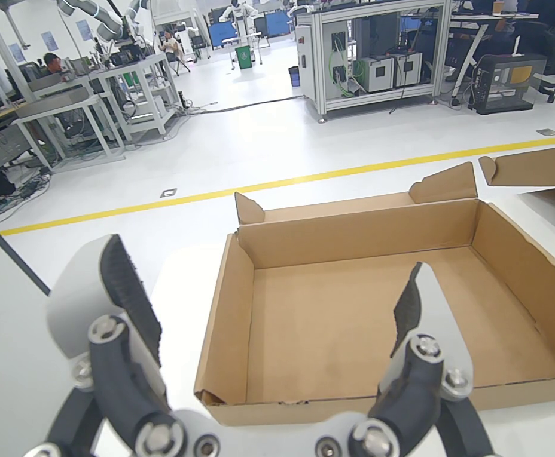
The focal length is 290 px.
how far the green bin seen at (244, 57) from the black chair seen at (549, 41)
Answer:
I get 4.52 m.
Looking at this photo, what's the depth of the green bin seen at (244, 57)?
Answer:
5.43 m or so.
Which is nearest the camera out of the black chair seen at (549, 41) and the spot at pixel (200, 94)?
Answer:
The black chair seen at (549, 41) is the nearer one.
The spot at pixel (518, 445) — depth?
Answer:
That's 0.20 m.
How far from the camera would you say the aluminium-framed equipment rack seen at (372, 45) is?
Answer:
3.00 m or so.
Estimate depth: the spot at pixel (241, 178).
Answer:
Maybe 2.28 m.
